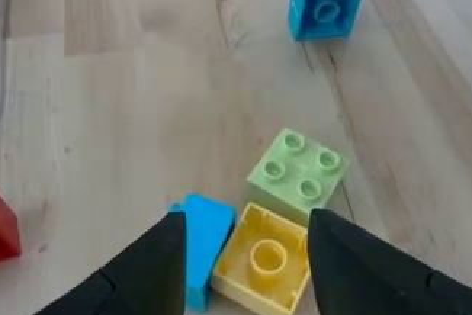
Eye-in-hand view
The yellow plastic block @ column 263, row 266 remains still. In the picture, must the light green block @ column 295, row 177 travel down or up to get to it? down
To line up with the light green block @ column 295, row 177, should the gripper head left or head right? right
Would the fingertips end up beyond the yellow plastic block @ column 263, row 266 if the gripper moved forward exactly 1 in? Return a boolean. false
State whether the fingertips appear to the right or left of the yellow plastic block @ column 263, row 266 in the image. left
